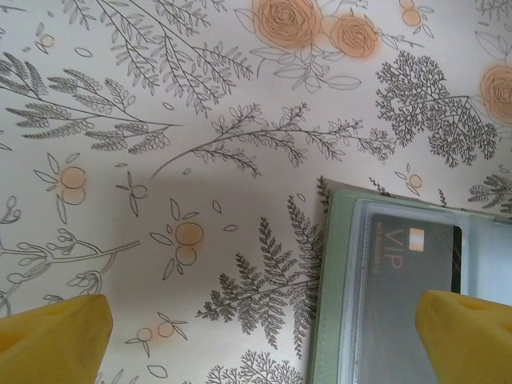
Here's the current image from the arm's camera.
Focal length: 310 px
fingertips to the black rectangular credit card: 97 millimetres
